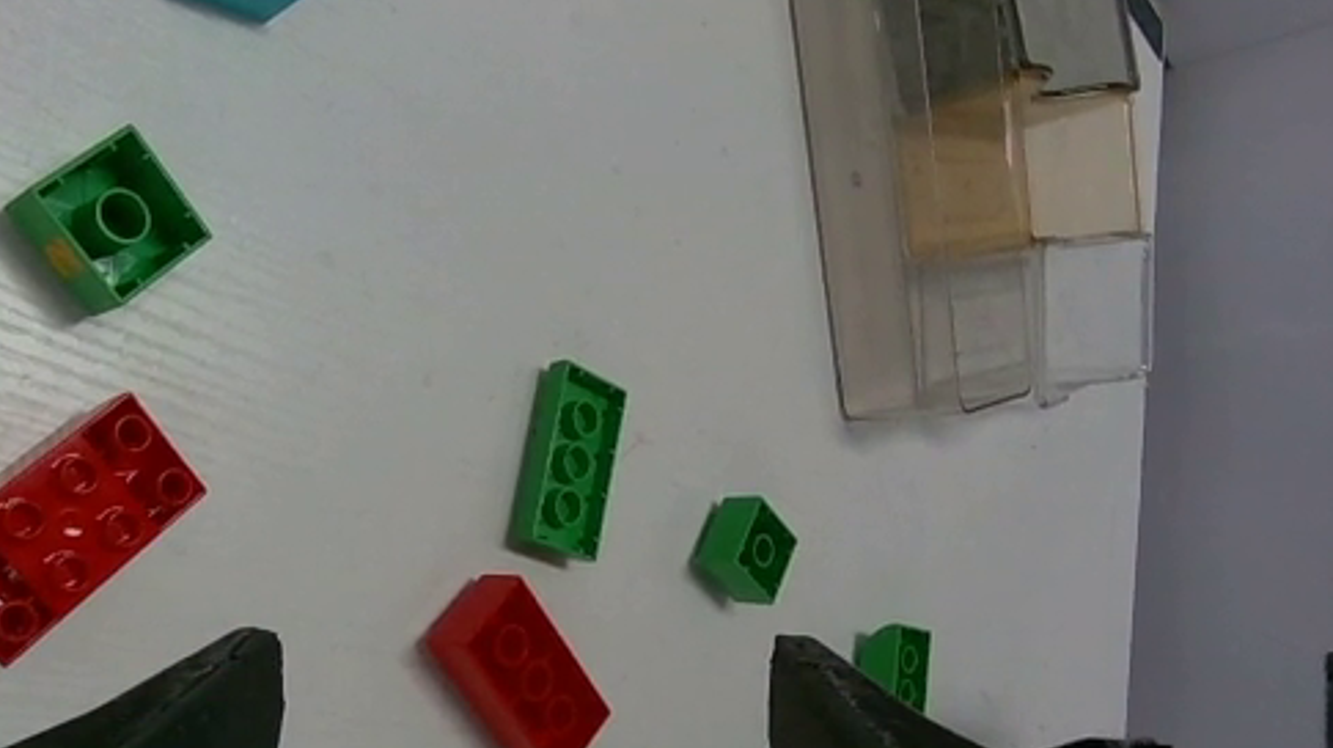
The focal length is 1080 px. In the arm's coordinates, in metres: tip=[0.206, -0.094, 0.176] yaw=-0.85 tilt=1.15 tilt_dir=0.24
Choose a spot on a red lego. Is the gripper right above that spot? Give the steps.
Red lego: pixel (64, 523)
Spot straight below the gripper: (58, 629)
Gap right in the picture ~ -0.007 m
Gap up in the picture ~ 0.024 m
Picture right, in the arm's axes = (cos(yaw), sin(yaw)) = (cos(-0.85), sin(-0.85)) = (0.660, -0.751)
Picture up, in the arm's axes = (-sin(yaw), cos(yaw)) = (0.751, 0.660)
Move = gap right * picture right + gap up * picture up = -0.007 * (0.660, -0.751) + 0.024 * (0.751, 0.660) = (0.013, 0.021) m
Target = tip + move = (0.206, -0.094) + (0.013, 0.021) = (0.219, -0.073) m
Length of the move = sqrt(0.013**2 + 0.021**2) = 0.025 m
Lined up (within 0.02 m)? 0.025 >= 0.02, so no
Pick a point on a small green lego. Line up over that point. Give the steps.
Small green lego: pixel (740, 554)
Spot straight below the gripper: (58, 629)
Gap right in the picture ~ 0.251 m
Gap up in the picture ~ 0.025 m
Picture right, in the arm's axes = (cos(yaw), sin(yaw)) = (cos(-0.85), sin(-0.85)) = (0.660, -0.751)
Picture up, in the arm's axes = (-sin(yaw), cos(yaw)) = (0.751, 0.660)
Move = gap right * picture right + gap up * picture up = 0.251 * (0.660, -0.751) + 0.025 * (0.751, 0.660) = (0.184, -0.172) m
Target = tip + move = (0.206, -0.094) + (0.184, -0.172) = (0.390, -0.266) m
Length of the move = sqrt(0.184**2 + (-0.172)**2) = 0.252 m
Lined up before moving (within 0.02 m)? 0.252 >= 0.02, so no
